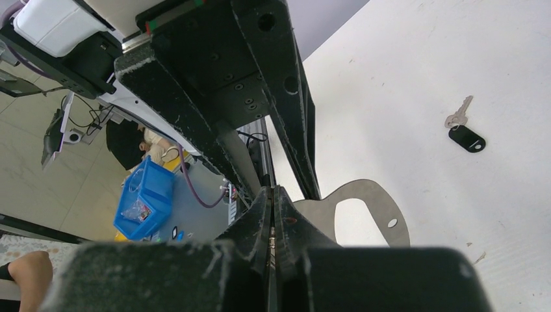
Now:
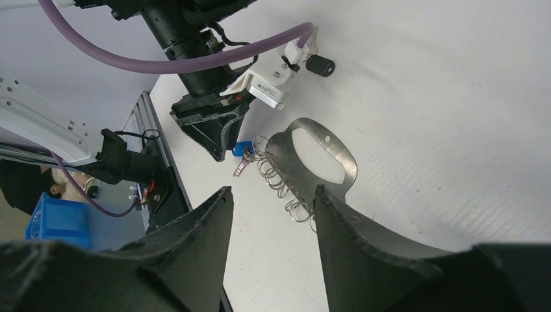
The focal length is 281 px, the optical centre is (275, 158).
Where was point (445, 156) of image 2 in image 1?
out of view
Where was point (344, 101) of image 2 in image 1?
[487, 183]
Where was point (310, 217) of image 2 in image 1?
hidden
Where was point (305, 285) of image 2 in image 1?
out of view
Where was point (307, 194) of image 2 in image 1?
hidden
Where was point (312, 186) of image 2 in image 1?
hidden
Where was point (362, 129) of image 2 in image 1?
[504, 221]
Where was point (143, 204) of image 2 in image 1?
[231, 199]
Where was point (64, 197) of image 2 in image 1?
[147, 156]
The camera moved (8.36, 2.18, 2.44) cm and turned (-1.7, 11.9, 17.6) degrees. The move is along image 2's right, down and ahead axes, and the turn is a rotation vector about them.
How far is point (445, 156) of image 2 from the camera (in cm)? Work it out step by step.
Match in image 1: out of view, so can't triangulate
Depth ≈ 23.7 cm
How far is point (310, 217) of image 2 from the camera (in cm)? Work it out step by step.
Match in image 1: hidden, so can't triangulate
Depth ≈ 31.3 cm
